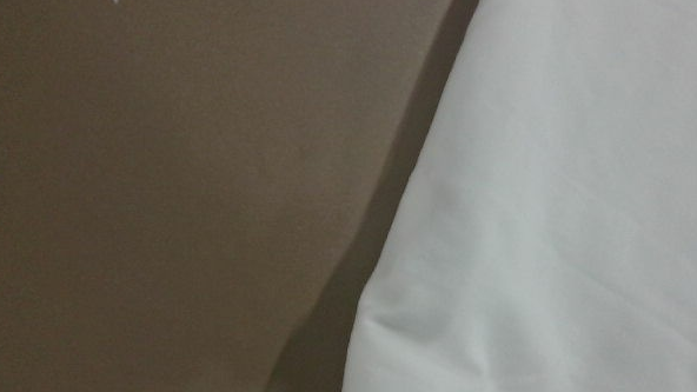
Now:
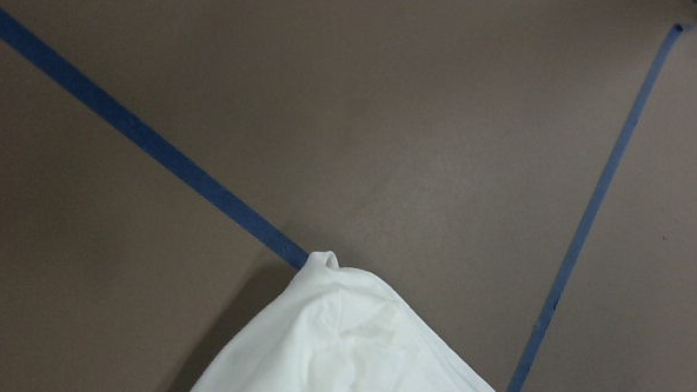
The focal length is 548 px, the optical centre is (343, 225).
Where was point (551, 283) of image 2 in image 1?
out of view
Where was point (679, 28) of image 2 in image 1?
out of view
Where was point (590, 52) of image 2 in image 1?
out of view
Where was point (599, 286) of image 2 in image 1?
out of view
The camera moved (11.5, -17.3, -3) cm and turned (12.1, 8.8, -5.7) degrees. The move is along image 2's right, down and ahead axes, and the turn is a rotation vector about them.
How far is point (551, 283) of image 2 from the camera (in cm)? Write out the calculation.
Match in image 1: out of view, so can't triangulate
Depth by eye: about 34.9 cm
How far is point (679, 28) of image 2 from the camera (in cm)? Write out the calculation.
Match in image 1: out of view, so can't triangulate
Depth by eye: about 43.8 cm
